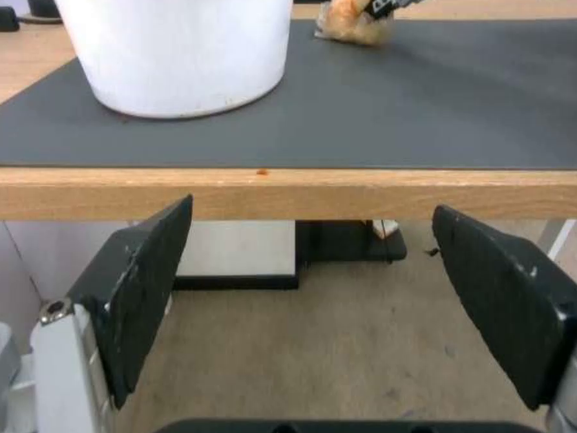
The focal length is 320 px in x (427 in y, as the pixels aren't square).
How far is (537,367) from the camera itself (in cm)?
7.9

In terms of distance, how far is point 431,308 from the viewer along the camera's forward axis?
1.12 m

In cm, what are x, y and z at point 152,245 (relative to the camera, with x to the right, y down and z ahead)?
(-4.2, 0.7, 9.6)

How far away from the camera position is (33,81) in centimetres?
33.6

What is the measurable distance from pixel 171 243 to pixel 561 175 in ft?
0.87

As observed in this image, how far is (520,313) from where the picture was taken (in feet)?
0.27

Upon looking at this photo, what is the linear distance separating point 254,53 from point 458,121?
183 mm

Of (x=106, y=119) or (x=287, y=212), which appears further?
(x=106, y=119)

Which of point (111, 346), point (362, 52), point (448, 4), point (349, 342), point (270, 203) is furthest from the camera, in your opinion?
point (349, 342)

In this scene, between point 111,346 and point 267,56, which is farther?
point 267,56

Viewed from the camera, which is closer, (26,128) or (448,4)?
(26,128)

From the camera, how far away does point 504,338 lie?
89 millimetres

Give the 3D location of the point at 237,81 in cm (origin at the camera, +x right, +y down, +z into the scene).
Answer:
(-4.4, -8.8, 27.2)

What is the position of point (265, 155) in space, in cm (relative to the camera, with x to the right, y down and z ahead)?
(-1.7, -3.4, 23.4)

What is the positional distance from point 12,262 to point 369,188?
1.32 meters

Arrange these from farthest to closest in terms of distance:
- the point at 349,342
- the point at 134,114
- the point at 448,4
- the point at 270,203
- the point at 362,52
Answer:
the point at 349,342
the point at 448,4
the point at 362,52
the point at 134,114
the point at 270,203

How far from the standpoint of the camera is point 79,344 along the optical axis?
6.9cm

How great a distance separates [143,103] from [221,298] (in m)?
0.95

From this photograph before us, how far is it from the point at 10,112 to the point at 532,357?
0.38 metres

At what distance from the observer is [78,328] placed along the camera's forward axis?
2.81 inches

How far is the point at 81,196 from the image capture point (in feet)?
0.71

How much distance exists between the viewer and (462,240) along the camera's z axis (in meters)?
0.10

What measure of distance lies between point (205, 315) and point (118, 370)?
1075 mm
